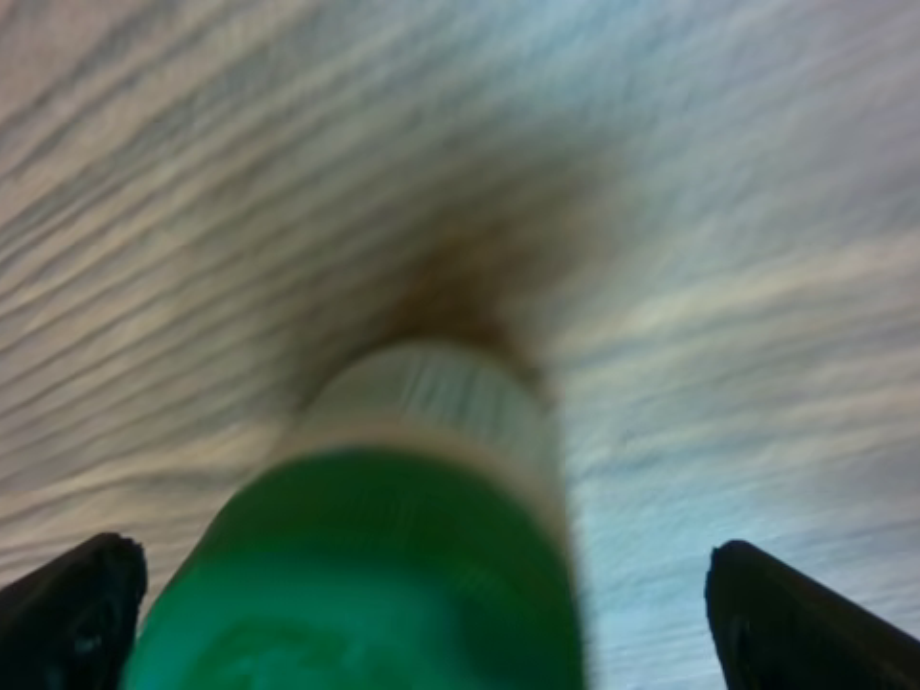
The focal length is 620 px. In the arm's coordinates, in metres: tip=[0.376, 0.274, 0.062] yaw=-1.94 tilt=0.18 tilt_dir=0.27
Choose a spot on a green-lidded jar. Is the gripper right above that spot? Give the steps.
Green-lidded jar: pixel (372, 575)
Where the gripper would land: (436, 570)
Error right in the image: about -0.006 m
Error up in the image: about 0.010 m
Image right, in the arm's axes = (cos(yaw), sin(yaw)) = (cos(-1.94), sin(-1.94)) = (-0.361, -0.933)
Image up, in the arm's axes = (-sin(yaw), cos(yaw)) = (0.933, -0.361)
Move = error right * image right + error up * image up = -0.006 * (-0.361, -0.933) + 0.010 * (0.933, -0.361) = (0.011, 0.002) m
Target = tip + move = (0.376, 0.274) + (0.011, 0.002) = (0.387, 0.276) m
Length of the move = sqrt(0.011^2 + 0.002^2) = 0.011 m
Lined up (within 0.02 m)? 0.011 < 0.02, so yes
